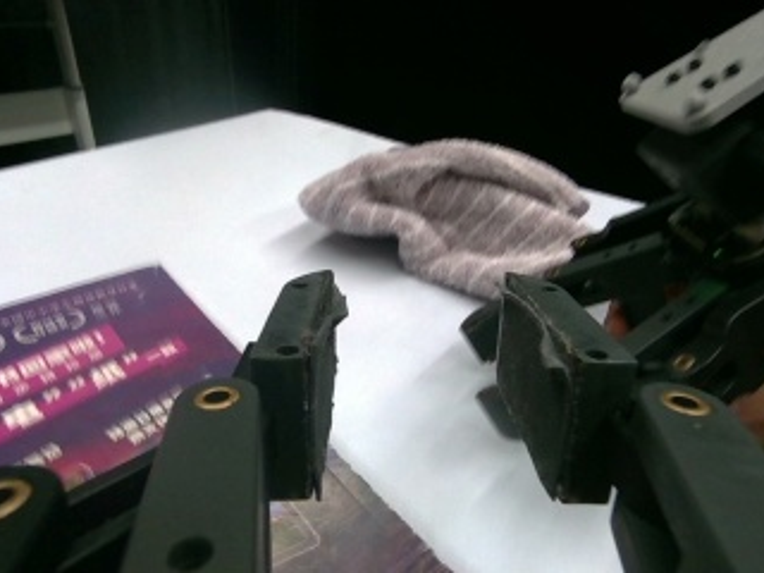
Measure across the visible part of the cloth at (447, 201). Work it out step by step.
Real span ≈ 8.1 cm
Opposite edges: (423, 276), (467, 142)
Span in pixels = √((467 − 423)² + (276 − 142)²) = 141 px
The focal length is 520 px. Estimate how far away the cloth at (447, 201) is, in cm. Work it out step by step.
Distance = focal length × real span ÷ span in pixels = 520 × 8.1 ÷ 141 = 29.9 cm
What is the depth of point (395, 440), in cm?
20.8
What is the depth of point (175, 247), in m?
0.32
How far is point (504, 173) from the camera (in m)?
0.30
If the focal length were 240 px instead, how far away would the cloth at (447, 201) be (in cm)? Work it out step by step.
Distance = focal length × real span ÷ span in pixels = 240 × 8.1 ÷ 141 = 13.8 cm
